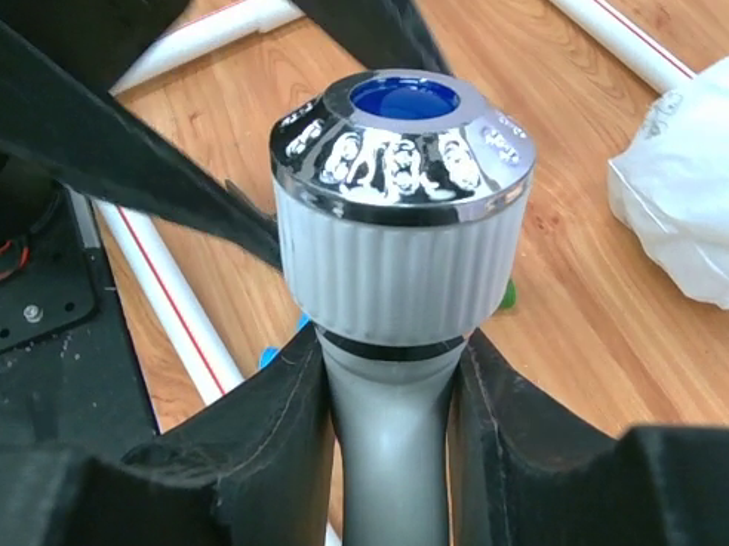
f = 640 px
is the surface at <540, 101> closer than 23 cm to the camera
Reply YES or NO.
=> NO.
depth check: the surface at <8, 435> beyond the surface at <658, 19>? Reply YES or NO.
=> NO.
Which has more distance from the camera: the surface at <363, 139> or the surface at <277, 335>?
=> surface at <277, 335>
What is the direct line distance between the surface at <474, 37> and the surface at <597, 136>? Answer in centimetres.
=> 13.2
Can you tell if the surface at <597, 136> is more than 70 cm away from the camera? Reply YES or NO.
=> NO.
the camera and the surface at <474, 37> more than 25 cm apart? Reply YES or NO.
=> YES.
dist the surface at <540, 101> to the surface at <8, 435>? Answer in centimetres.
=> 41.3
